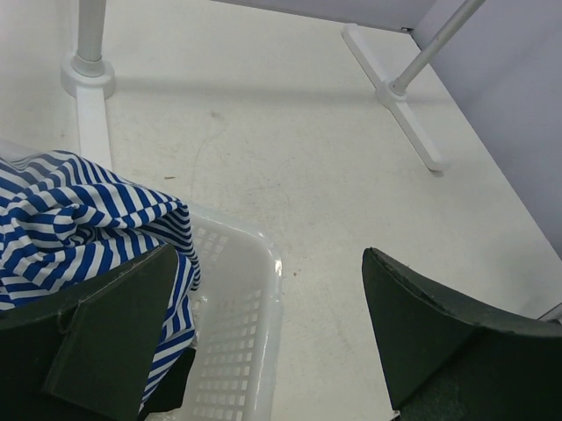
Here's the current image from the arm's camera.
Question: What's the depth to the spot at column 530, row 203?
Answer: 762mm

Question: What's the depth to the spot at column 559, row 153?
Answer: 706mm

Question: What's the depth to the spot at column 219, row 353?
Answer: 303mm

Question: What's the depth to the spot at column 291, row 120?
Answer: 547mm

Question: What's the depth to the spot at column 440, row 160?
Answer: 635mm

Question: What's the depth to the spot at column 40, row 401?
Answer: 70mm

